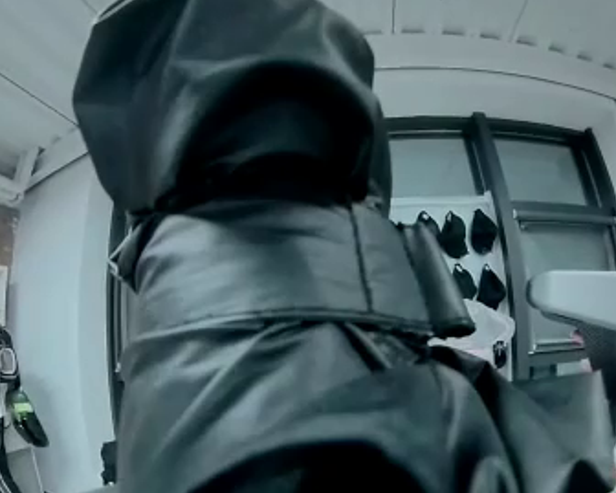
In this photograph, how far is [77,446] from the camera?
3.925 ft

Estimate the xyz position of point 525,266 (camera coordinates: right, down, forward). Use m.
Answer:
(1.225, 0.042, 1.340)

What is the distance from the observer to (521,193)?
1549mm

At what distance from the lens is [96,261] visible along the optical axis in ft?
5.729

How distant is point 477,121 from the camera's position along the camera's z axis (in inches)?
64.55

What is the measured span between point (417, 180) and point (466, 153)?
0.428 meters

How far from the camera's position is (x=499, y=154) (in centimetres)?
166.4

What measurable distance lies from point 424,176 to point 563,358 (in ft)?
4.504

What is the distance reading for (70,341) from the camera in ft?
4.707

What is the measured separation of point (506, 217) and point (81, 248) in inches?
104.68

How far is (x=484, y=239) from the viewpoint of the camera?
144.3 cm

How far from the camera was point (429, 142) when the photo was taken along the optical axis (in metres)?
1.840

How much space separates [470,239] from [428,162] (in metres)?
0.608

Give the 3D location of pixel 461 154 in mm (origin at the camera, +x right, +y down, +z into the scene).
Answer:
(1003, -663, 1771)

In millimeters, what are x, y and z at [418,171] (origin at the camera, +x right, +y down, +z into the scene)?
(706, -513, 1782)

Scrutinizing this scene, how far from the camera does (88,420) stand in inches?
50.11
